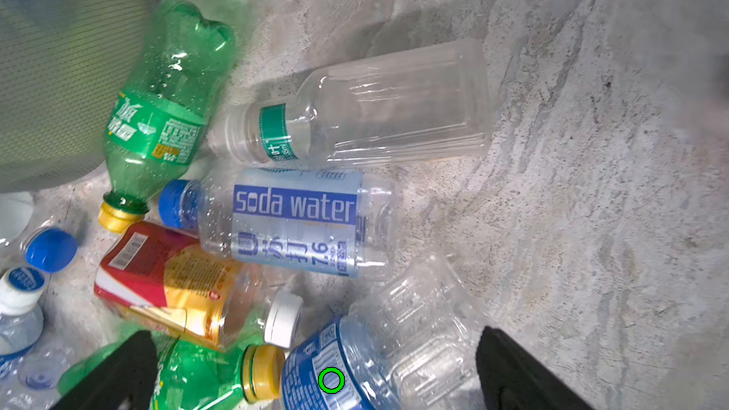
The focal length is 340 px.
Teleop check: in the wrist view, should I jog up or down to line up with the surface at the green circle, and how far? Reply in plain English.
Seen from the wrist camera, the surface at the green circle sits off the gripper axis vertically, at 96 millimetres down.
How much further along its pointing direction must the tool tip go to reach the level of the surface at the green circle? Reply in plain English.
To be level with the surface at the green circle, the gripper must still advance 51 millimetres.
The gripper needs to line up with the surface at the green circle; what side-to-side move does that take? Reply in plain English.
In the left-right direction, the surface at the green circle is displaced from the claw by 10 millimetres right.
